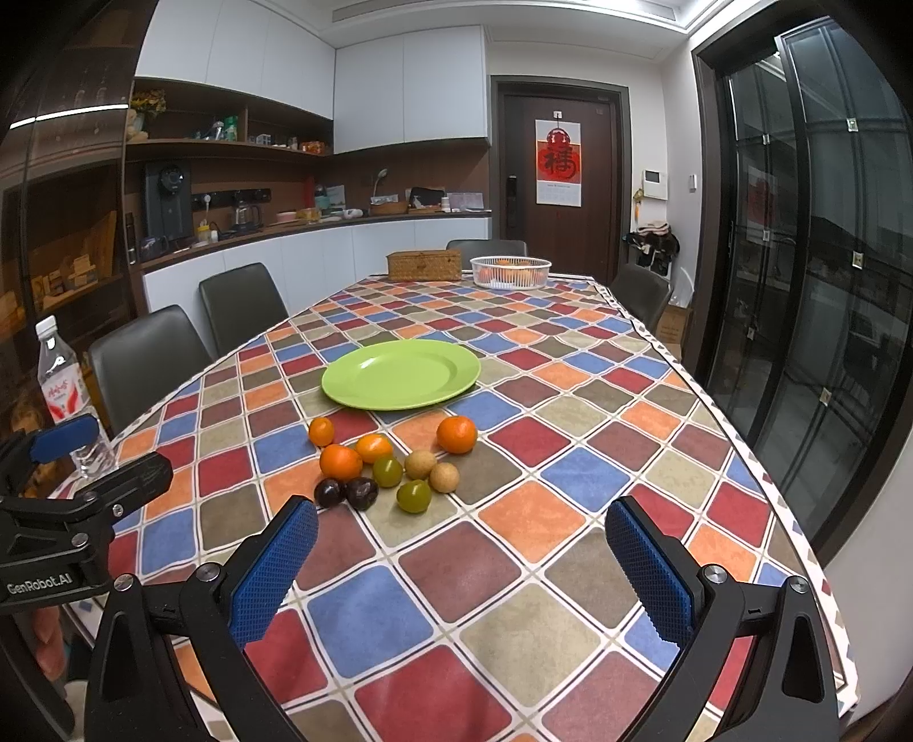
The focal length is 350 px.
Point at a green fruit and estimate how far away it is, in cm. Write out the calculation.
Pixel: (413, 495)
Edges: (396, 496), (431, 496)
Size in the image = 431 − 396 = 35 px
True size ≈ 2.8 cm
Depth = focal length × true size ÷ size in the image = 350 × 2.8 ÷ 35 = 28.0 cm
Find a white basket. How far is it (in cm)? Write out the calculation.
Pixel: (499, 271)
Edges: (473, 272), (548, 274)
Size in the image = √((548 − 473)² + (274 − 272)²) = 75 px
True size ≈ 23.1 cm
Depth = focal length × true size ÷ size in the image = 350 × 23.1 ÷ 75 = 107.8 cm
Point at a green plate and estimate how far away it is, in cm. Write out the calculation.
Pixel: (398, 374)
Edges: (322, 384), (480, 365)
Size in the image = √((480 − 322)² + (384 − 365)²) = 159 px
True size ≈ 21.8 cm
Depth = focal length × true size ÷ size in the image = 350 × 21.8 ÷ 159 = 48.0 cm
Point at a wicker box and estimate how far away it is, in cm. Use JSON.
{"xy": [410, 263], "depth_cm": 113.8}
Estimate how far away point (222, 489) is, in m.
0.288
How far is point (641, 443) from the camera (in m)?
0.350
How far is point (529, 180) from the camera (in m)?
2.180
